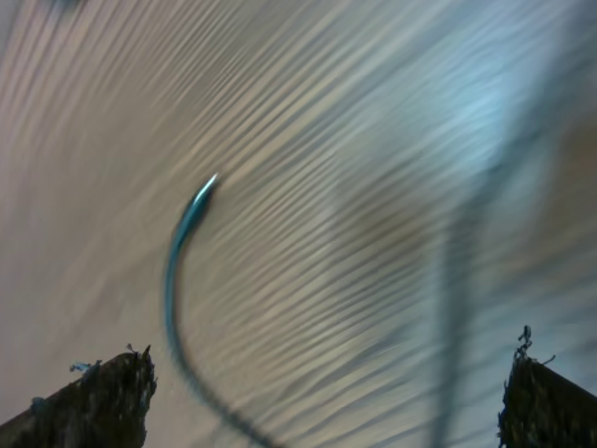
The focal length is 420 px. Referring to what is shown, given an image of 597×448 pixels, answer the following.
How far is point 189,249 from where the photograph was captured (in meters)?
0.219

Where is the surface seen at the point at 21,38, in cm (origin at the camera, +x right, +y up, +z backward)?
(-15.8, 10.7, -25.2)

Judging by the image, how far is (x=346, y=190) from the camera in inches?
6.59

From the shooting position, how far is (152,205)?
0.226 metres

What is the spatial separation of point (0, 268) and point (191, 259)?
0.191 metres

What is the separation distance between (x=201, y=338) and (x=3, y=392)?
24.5 cm

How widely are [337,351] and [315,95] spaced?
11.0 cm

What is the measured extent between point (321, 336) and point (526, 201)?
0.103 meters

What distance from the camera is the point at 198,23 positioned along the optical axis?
7.36 inches

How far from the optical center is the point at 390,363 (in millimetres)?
173

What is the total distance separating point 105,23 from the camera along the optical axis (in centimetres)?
21.6

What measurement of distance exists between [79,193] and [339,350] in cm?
17.8

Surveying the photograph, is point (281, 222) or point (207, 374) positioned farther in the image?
point (207, 374)

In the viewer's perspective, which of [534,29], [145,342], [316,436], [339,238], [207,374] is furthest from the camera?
[145,342]

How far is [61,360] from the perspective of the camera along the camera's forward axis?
0.306 meters

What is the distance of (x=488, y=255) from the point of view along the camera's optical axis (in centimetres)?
14.4

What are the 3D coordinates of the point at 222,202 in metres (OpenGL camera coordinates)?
(-0.035, 0.010, -0.201)

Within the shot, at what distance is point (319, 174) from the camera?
0.172 metres

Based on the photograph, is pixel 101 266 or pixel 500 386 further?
pixel 101 266

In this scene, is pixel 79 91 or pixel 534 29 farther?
pixel 79 91

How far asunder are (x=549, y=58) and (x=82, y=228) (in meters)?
0.253

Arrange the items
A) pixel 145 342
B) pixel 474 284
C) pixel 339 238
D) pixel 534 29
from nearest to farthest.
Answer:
1. pixel 534 29
2. pixel 474 284
3. pixel 339 238
4. pixel 145 342

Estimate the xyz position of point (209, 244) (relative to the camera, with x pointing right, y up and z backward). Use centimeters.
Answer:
(-4.3, -1.0, -21.1)
